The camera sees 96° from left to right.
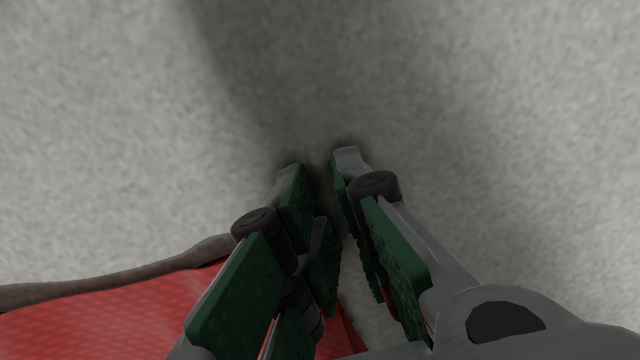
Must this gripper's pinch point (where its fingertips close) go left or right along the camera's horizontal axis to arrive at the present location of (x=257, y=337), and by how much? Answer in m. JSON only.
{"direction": "left", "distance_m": 0.021}

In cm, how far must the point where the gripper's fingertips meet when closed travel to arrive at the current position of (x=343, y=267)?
4.5

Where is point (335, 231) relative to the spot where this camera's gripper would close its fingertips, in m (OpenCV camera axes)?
(0.001, 0.008, 0.017)

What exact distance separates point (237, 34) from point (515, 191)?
154 millimetres

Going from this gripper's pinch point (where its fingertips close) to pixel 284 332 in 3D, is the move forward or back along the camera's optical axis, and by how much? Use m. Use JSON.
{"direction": "back", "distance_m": 0.042}

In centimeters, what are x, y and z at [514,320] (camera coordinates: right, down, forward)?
(2.3, 1.6, 3.4)

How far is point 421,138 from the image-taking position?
0.138 m

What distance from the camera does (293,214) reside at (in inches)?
3.83

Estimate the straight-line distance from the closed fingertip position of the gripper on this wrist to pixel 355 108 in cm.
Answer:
5.2

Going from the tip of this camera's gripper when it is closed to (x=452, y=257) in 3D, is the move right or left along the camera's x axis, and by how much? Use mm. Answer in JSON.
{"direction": "right", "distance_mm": 19}

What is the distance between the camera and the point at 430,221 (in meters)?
0.152

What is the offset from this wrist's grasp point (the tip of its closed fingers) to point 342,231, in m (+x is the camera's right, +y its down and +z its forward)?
(0.006, 0.010, 0.025)

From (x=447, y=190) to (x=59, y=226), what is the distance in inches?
7.82

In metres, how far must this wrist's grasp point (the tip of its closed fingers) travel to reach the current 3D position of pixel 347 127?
0.043

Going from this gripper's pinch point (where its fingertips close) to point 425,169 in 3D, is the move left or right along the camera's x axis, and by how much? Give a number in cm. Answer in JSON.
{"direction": "right", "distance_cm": 4.6}

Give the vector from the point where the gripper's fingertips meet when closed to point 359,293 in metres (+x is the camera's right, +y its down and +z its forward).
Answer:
(0.016, 0.048, 0.038)

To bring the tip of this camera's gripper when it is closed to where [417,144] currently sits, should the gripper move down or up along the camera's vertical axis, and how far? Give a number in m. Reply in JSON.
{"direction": "up", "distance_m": 0.035}

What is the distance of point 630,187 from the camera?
15.0 centimetres

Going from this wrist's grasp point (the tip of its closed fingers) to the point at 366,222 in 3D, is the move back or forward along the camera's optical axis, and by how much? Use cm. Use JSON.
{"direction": "back", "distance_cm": 5.1}

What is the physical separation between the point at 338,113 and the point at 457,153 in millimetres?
62
